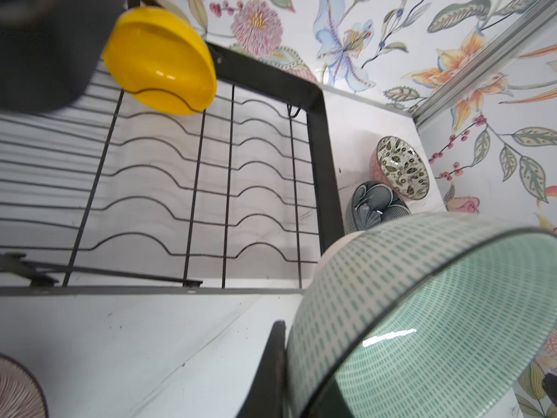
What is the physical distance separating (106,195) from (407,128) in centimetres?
59.5

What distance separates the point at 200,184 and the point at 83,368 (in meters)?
0.178

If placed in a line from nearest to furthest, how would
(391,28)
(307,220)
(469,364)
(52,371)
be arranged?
(469,364), (52,371), (307,220), (391,28)

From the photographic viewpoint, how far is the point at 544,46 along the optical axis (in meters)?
0.401

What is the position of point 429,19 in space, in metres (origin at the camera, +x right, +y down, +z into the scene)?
(0.287, -0.336, 0.418)

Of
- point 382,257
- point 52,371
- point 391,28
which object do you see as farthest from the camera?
point 391,28

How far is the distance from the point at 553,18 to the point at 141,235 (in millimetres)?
734

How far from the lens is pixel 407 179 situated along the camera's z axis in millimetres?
429

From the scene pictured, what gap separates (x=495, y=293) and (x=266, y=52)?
49.4cm

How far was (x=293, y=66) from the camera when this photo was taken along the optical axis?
1.585 ft

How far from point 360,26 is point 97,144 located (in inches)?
18.27

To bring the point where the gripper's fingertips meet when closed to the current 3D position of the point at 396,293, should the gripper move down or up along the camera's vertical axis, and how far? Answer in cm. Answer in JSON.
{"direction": "up", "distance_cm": 3.0}

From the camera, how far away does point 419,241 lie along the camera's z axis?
6.4 centimetres

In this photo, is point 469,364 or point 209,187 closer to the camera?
point 469,364

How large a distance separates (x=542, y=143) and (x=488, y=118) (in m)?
0.111

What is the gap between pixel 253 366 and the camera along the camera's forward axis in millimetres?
253

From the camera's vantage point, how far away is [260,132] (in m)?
0.337

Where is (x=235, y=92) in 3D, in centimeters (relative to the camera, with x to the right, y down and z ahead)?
(-6.3, -16.1, 34.8)

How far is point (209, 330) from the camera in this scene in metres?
0.250

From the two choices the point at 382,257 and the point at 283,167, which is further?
the point at 283,167

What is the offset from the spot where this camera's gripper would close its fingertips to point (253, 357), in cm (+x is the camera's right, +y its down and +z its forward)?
(-3.1, 9.9, 16.1)

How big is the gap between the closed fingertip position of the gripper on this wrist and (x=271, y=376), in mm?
29

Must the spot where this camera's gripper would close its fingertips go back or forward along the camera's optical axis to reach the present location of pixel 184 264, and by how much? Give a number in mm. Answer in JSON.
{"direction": "forward", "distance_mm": 147}

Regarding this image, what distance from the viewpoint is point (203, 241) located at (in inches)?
10.01

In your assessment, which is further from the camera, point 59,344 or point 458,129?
point 458,129

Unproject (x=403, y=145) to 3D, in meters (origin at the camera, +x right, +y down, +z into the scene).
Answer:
(0.234, -0.111, 0.420)

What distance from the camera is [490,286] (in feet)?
0.329
